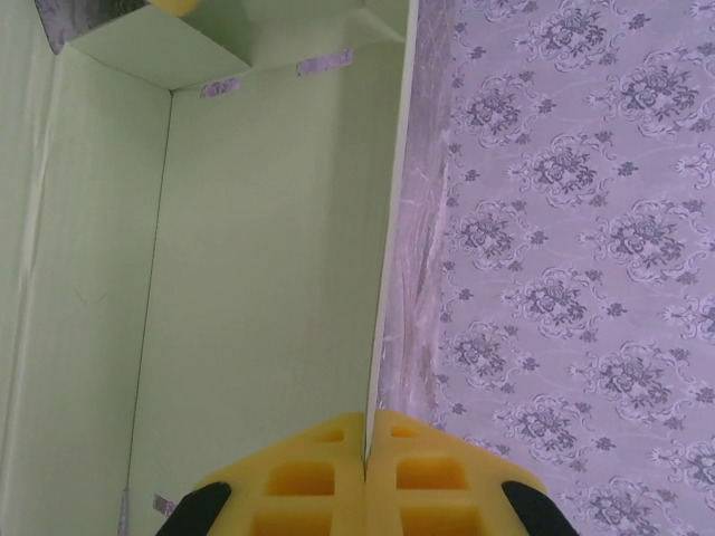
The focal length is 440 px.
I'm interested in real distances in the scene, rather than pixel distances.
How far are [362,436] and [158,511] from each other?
4.86 inches

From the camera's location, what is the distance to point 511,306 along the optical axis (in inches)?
16.01

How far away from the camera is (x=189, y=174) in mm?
158

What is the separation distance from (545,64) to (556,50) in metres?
0.01

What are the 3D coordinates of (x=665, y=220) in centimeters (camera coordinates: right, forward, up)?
(24.3, 34.2, 3.8)

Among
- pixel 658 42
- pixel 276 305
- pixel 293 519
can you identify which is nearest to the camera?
pixel 293 519

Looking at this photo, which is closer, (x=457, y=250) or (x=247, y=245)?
(x=247, y=245)

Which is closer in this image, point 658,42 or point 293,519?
point 293,519

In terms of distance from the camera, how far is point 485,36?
40.7cm

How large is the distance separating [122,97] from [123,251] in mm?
54

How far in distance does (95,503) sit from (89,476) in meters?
0.01

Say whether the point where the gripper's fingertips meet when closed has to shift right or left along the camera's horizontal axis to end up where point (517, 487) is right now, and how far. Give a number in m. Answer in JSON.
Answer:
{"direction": "right", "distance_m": 0.021}

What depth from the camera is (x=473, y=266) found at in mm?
423

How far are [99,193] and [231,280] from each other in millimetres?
56

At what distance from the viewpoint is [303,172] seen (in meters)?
0.13

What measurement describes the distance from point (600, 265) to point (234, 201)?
33.2cm

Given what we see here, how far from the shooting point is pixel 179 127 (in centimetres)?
16.2

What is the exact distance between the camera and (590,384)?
375mm

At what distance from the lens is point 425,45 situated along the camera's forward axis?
0.35m

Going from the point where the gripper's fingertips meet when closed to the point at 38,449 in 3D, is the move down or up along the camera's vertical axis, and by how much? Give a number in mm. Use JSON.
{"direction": "down", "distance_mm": 24}

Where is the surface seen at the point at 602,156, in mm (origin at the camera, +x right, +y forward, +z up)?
(204, 363, 94)

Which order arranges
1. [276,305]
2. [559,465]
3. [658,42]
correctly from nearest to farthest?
[276,305] → [658,42] → [559,465]

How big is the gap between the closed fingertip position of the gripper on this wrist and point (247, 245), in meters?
0.08

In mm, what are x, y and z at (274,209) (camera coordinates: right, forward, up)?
(-27, 139, 19)

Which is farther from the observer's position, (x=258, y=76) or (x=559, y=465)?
(x=559, y=465)

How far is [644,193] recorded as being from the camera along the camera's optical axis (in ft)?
1.15

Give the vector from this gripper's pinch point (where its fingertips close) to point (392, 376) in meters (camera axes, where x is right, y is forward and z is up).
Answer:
(0.025, 0.245, -0.049)
